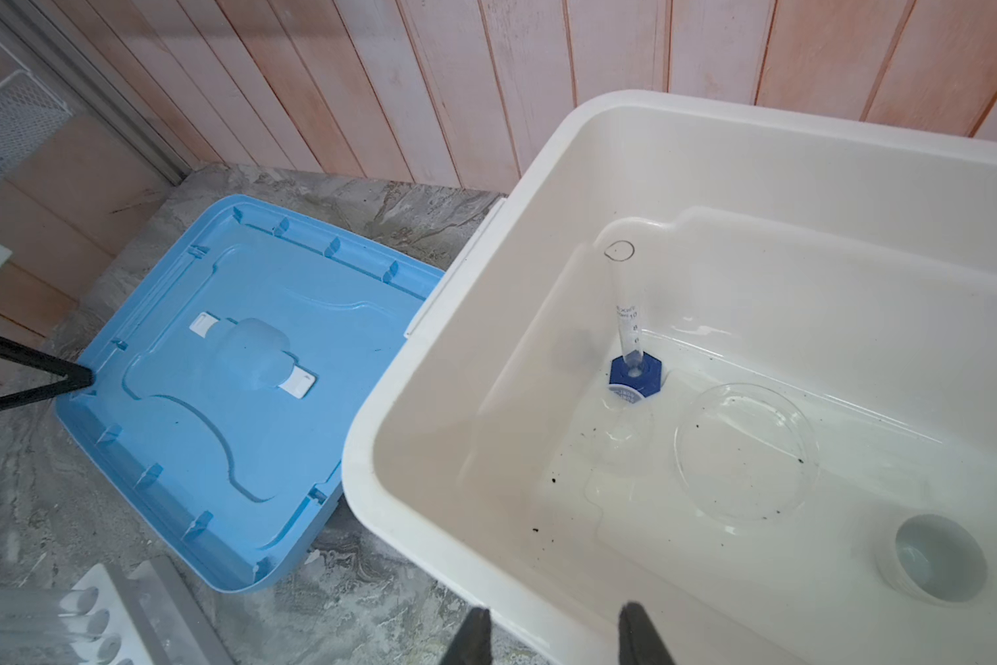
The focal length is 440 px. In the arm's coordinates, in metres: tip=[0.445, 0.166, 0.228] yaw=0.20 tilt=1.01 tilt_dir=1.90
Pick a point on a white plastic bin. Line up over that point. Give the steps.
White plastic bin: at (967, 295)
Where the gripper would land: (575, 635)
Error right in the image: about 0.190 m
Error up in the image: about 0.137 m
Image right, in the arm's axes = (cos(yaw), sin(yaw)) = (cos(0.20), sin(0.20)) = (0.980, 0.199)
Image up, in the arm's axes = (-sin(yaw), cos(yaw)) = (-0.199, 0.980)
Move = error right * image right + error up * image up = 0.190 * (0.980, 0.199) + 0.137 * (-0.199, 0.980) = (0.159, 0.172) m
New position = tip + move = (0.445, 0.166) + (0.159, 0.172) = (0.604, 0.338) m
Length of the move = sqrt(0.159^2 + 0.172^2) = 0.234 m
Lined up before the move (within 0.02 m)? 0.234 >= 0.02, so no
